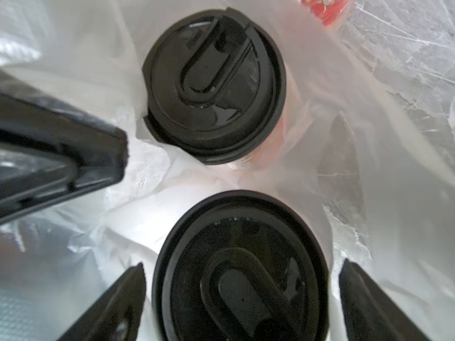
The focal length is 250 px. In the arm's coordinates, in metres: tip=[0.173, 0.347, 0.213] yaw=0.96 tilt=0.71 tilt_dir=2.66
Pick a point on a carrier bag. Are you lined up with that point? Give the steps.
Carrier bag: pixel (403, 185)
Going straight down, the gripper lands at: (257, 228)
Error right in the picture ≈ 0.165 m
Error up in the picture ≈ 0.046 m
Picture right, in the arm's axes = (cos(yaw), sin(yaw)) = (cos(0.96), sin(0.96)) = (0.574, 0.819)
Picture up, in the arm's axes = (-sin(yaw), cos(yaw)) = (-0.819, 0.574)
Move = error right · picture right + error up · picture up = 0.165 · (0.574, 0.819) + 0.046 · (-0.819, 0.574) = (0.057, 0.162) m
Target = tip + move = (0.173, 0.347) + (0.057, 0.162) = (0.230, 0.509) m
Length of the move = √(0.057² + 0.162²) = 0.172 m
Lined up (within 0.02 m)? 0.172 ≥ 0.02, so no
